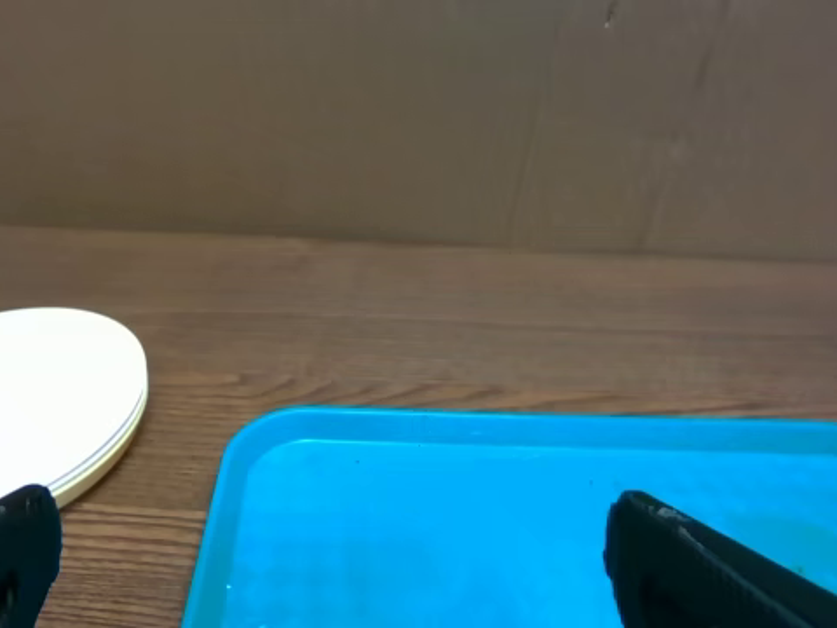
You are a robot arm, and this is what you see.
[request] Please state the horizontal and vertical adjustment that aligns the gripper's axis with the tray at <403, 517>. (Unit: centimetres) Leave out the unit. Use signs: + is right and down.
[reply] (3.7, 15.3)
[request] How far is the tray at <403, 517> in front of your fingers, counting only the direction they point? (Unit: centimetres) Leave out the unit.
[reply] 14.9
